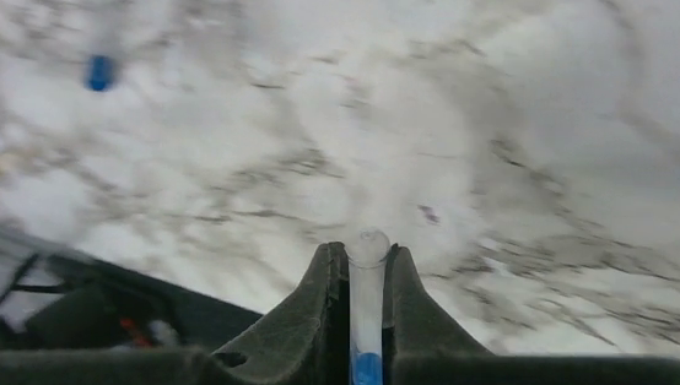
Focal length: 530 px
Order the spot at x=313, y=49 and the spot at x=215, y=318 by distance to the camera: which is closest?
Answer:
the spot at x=313, y=49
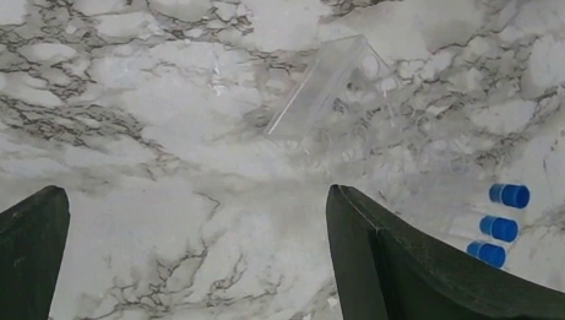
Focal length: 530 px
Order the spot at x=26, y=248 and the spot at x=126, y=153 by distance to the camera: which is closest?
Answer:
the spot at x=26, y=248
